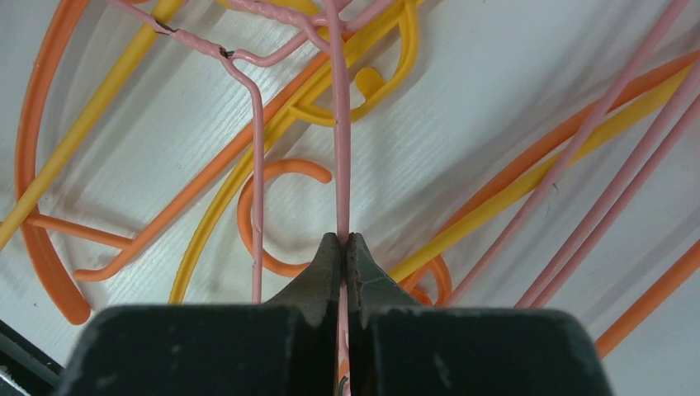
how far behind the spot at [538, 140], depth-wise, is the spot at [215, 96]? Report lengths in centimetres. Digits only.
2.4
What depth would a depth sensor at the camera report for the spot at [520, 153]? Report lengths in centimetres. Digits only.
15.8
Tell me the distance between the camera and the spot at [656, 365]. Report lengths in centimetres. Digits only.
17.9
Estimate depth: the spot at [87, 292]. Report lengths in centimetres. Digits only.
22.3
